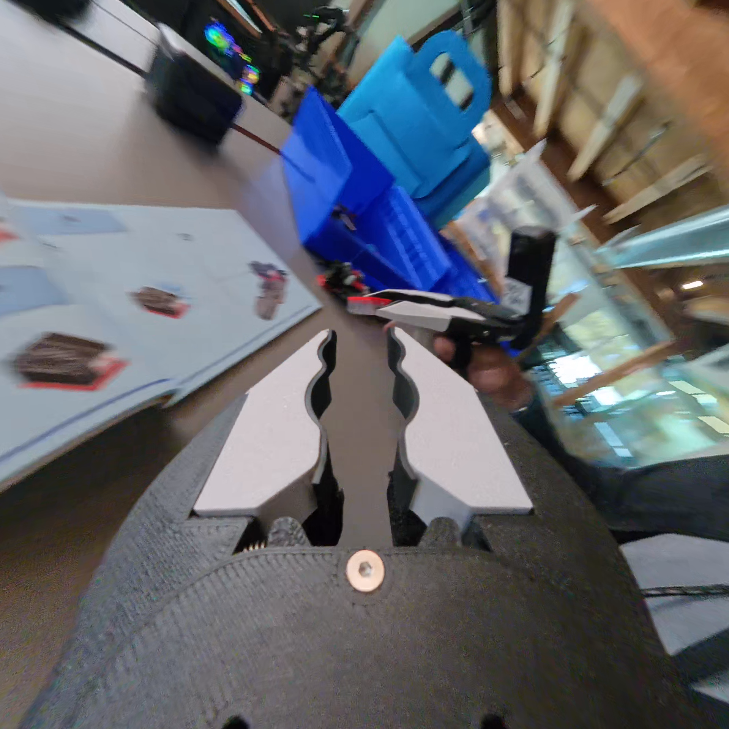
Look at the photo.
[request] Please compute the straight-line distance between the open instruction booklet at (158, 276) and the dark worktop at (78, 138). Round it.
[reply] roughly 0.12 meters
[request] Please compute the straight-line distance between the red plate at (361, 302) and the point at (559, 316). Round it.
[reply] roughly 1.88 meters
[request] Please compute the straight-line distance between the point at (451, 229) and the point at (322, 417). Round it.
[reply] roughly 1.74 meters
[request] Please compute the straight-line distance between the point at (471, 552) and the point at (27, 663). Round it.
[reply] roughly 0.13 meters
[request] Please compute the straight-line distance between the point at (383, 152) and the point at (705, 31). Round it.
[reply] roughly 3.89 meters
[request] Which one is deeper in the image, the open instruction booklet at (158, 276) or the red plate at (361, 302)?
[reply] the red plate
